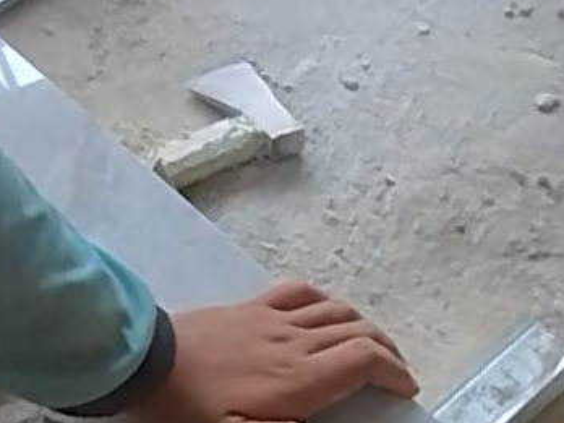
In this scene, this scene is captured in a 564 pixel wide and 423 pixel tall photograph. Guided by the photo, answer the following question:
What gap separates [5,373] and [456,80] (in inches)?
16.46

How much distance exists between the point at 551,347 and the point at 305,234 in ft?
0.57

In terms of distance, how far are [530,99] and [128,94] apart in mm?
296

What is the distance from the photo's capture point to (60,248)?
16.80 inches

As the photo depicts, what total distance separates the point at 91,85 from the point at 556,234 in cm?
35.5

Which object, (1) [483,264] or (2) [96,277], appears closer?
(2) [96,277]

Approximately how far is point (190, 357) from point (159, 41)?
13.49 inches

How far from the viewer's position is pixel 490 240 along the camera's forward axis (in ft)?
2.06

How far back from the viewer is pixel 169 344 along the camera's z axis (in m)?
0.48

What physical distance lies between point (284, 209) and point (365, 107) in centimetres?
11.0

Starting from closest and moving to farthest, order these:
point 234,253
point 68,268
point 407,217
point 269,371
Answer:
point 68,268, point 269,371, point 234,253, point 407,217

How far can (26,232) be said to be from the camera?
400 millimetres

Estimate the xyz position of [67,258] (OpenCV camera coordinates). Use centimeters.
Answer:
(-9.8, 2.1, 42.8)

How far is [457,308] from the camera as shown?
0.60m

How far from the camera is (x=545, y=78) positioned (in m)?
0.71

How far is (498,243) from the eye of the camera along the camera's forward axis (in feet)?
2.05

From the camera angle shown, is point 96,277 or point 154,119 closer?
point 96,277

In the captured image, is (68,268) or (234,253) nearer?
(68,268)

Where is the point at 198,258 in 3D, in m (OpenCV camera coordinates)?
(-0.050, 0.028, 0.564)

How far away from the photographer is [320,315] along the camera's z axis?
0.51m

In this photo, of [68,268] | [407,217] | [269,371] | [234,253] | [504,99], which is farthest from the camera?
[504,99]

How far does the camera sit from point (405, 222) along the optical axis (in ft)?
2.08

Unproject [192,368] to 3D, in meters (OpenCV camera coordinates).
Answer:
(-0.046, 0.080, 0.478)
